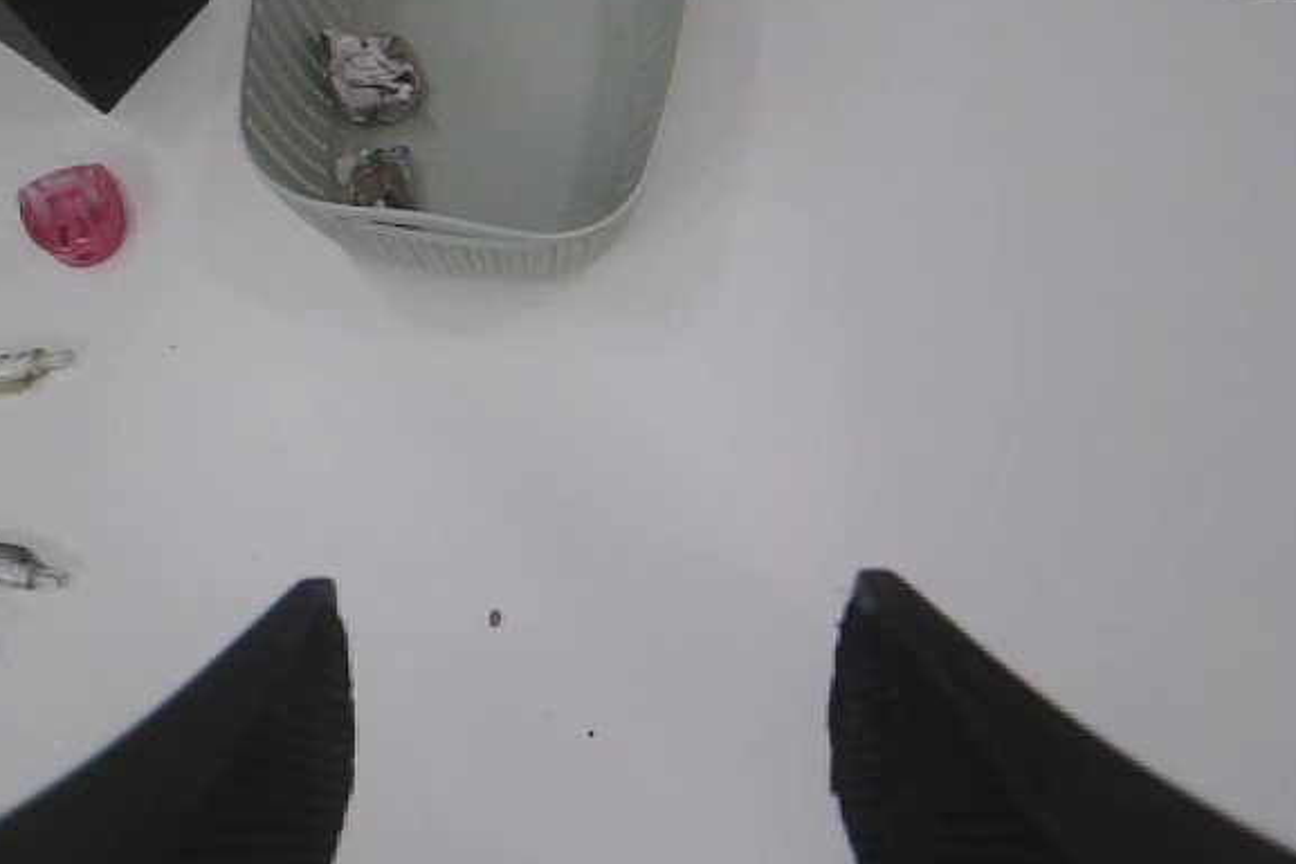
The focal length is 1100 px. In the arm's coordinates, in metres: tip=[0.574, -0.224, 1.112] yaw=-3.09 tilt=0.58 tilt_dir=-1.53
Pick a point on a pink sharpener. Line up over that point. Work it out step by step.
Pink sharpener: pixel (77, 221)
Going straight down, the gripper lands at: (561, 558)
Offset right in the picture ≈ -0.199 m
Offset up in the picture ≈ 0.138 m
Picture right, in the arm's axes = (cos(yaw), sin(yaw)) = (cos(-3.09), sin(-3.09)) = (-0.999, -0.052)
Picture up, in the arm's axes = (-sin(yaw), cos(yaw)) = (0.052, -0.999)
Move = offset right × picture right + offset up × picture up = -0.199 × (-0.999, -0.052) + 0.138 × (0.052, -0.999) = (0.206, -0.128) m
Goal = tip + move = (0.574, -0.224) + (0.206, -0.128) = (0.780, -0.352) m
Length of the move = √(0.206² + (-0.128)²) = 0.243 m
Lined up before the move (within 0.02 m)? 0.243 ≥ 0.02, so no
